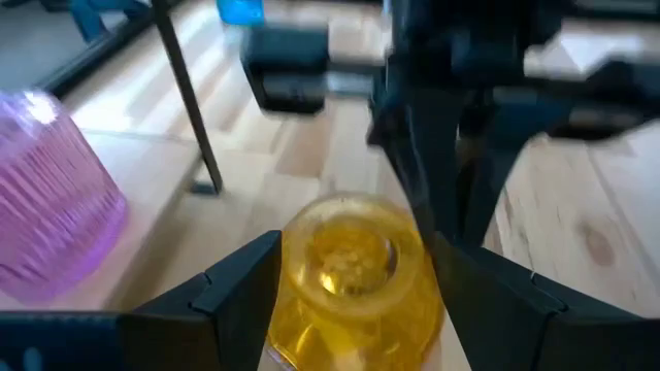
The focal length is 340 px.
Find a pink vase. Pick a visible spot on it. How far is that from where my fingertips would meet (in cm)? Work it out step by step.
Where the fingertips would meet: at (363, 246), depth ≈ 11.0 cm
Pink vase: at (63, 201), depth ≈ 14.4 cm
Forward = object depth - fingertip depth = 14.4 - 11.0 = 3.4 cm
Right of the fingertips ≈ -12.8 cm
Down from the fingertips ≈ -1.3 cm
Straight-line distance = √(forward² + right² + down²) = √(3.4² + (-12.8)² + (-1.3)²) = 13.3 cm
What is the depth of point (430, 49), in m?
0.132
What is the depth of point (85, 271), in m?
0.160
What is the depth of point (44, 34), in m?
2.355
